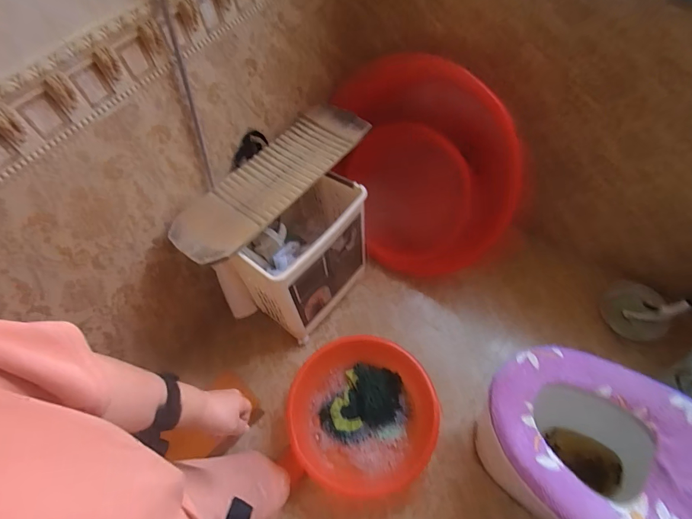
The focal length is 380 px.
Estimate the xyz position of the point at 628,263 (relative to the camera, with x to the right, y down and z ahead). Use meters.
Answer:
(0.968, 0.015, 1.299)

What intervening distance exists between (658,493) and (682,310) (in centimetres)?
72.4

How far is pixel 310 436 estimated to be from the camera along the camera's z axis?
116.0 cm

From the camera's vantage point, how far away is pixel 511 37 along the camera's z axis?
3.619 feet

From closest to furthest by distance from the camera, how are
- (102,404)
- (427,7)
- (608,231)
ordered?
(102,404), (427,7), (608,231)

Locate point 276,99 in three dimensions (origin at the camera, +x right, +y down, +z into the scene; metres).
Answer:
(-0.206, -0.474, 1.122)

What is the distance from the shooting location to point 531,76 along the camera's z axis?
1.13 m

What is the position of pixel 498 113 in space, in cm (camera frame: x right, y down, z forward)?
(52.0, -49.8, 129.1)

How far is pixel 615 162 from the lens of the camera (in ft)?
3.74

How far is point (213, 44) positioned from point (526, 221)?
1186mm

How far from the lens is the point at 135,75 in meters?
0.76

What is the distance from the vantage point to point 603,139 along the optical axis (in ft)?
3.66

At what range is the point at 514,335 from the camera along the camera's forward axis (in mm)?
1316

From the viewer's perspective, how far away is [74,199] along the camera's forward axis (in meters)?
0.79

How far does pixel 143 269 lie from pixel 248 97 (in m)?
0.55

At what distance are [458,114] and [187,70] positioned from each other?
92.1 cm

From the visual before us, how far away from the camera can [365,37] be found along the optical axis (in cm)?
123.5

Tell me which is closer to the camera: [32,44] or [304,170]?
[32,44]

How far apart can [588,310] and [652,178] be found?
0.47 metres

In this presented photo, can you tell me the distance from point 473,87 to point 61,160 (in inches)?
46.49

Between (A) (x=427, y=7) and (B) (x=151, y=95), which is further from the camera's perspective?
(A) (x=427, y=7)

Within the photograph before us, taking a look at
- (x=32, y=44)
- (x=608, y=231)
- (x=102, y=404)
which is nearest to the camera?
(x=102, y=404)

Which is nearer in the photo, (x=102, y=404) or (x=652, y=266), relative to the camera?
(x=102, y=404)
